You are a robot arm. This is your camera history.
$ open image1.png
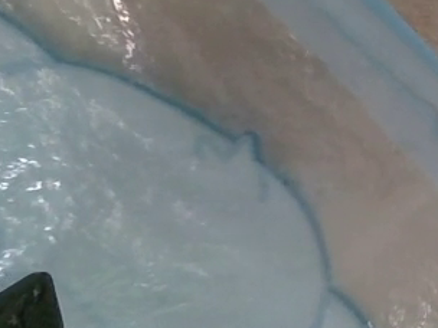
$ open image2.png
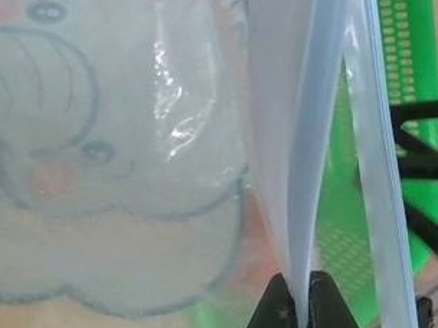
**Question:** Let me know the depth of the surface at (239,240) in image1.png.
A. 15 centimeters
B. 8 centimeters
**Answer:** A

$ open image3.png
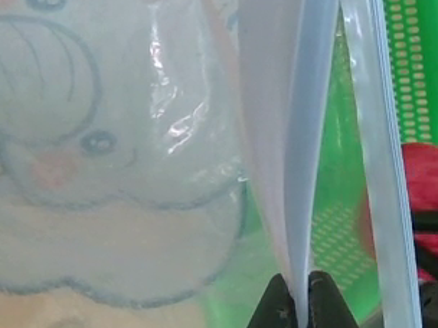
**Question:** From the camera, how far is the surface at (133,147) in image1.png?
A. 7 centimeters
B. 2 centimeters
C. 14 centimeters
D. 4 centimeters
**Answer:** C

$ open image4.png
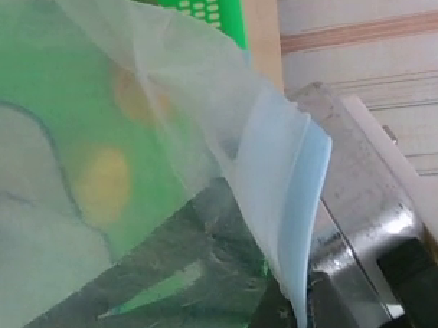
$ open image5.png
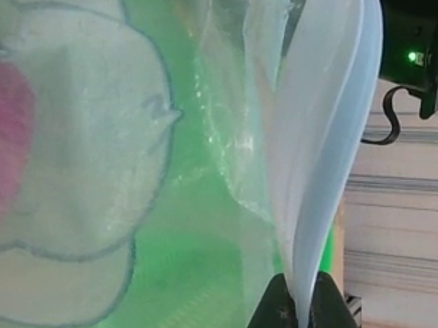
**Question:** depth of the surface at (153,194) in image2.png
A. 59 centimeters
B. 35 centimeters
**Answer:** B

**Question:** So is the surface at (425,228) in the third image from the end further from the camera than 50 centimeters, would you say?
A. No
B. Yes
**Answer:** A

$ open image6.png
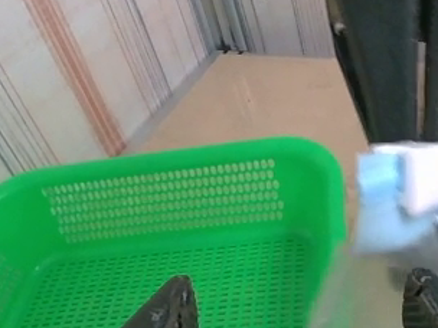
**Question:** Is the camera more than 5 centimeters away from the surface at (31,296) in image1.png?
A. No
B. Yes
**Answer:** B

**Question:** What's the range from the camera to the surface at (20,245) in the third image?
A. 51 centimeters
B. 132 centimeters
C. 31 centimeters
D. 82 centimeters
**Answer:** C

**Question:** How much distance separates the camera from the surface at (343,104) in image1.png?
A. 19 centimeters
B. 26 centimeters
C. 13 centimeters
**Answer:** C

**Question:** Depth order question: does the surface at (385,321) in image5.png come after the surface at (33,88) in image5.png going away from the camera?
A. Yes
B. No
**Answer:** A

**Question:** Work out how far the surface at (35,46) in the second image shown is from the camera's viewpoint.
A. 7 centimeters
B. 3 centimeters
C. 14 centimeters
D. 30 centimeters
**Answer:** D

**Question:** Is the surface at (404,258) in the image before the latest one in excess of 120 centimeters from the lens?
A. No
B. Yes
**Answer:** A

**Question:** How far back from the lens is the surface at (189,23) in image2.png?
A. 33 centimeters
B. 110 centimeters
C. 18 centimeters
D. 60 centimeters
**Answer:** A

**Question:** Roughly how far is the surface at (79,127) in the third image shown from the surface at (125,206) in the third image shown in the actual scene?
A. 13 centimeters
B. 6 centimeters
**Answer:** B

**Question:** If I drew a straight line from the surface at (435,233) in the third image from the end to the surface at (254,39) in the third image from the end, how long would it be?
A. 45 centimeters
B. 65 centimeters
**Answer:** B

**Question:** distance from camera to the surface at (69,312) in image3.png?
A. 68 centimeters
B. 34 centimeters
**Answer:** B

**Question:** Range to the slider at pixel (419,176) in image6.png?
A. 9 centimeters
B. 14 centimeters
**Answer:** A

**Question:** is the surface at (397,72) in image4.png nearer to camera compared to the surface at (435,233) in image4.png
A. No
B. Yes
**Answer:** A

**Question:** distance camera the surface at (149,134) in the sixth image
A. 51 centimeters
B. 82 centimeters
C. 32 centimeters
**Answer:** B

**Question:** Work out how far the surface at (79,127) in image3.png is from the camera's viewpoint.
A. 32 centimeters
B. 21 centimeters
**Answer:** A

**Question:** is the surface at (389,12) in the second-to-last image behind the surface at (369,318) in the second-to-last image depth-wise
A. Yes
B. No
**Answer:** B

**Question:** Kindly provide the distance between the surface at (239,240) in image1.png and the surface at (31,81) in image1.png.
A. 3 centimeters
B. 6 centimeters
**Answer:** B

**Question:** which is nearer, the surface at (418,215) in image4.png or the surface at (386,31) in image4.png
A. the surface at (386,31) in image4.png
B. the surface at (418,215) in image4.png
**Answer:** B

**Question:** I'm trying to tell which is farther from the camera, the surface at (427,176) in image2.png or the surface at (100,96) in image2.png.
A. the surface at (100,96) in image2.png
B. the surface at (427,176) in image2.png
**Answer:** A

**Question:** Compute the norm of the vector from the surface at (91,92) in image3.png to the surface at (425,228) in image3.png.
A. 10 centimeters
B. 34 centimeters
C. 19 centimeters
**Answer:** C

